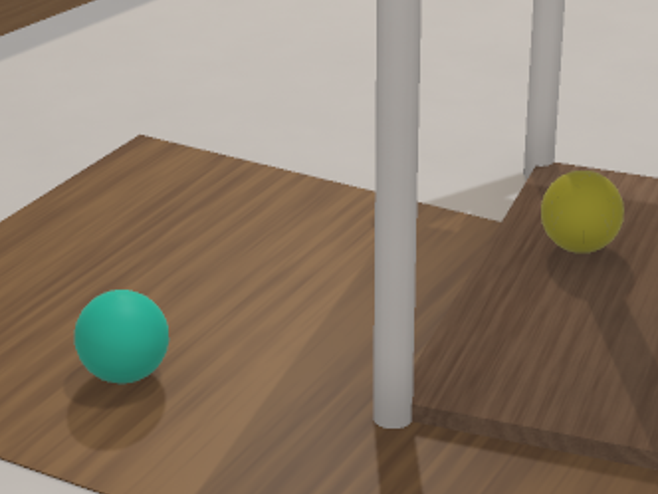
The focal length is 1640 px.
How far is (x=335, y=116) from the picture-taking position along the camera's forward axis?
3.388 feet

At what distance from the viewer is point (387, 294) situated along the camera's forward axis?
0.70 metres

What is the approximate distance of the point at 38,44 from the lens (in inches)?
44.87

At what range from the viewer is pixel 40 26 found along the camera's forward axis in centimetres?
117.0

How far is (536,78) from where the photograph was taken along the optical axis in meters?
0.92
